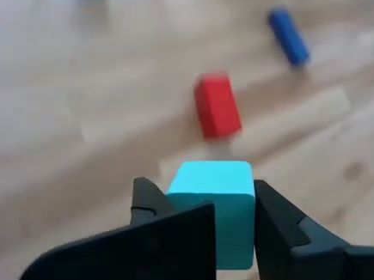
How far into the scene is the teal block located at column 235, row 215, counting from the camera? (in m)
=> 0.090 metres
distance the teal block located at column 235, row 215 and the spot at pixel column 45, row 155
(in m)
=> 0.199 metres
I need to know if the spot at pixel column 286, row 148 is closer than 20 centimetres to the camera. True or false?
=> false
